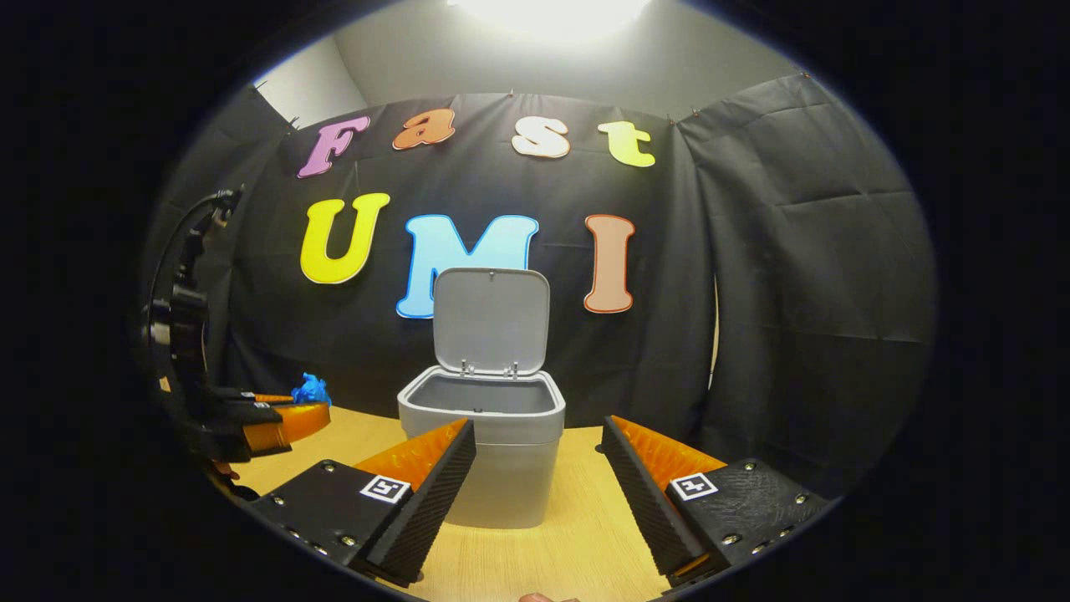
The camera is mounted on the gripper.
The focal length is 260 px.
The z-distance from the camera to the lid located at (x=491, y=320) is 42.9 centimetres.
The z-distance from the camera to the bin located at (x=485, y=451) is 24.7 centimetres.
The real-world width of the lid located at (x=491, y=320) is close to 19.3 centimetres.
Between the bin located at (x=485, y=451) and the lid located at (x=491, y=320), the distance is 24.1 centimetres.
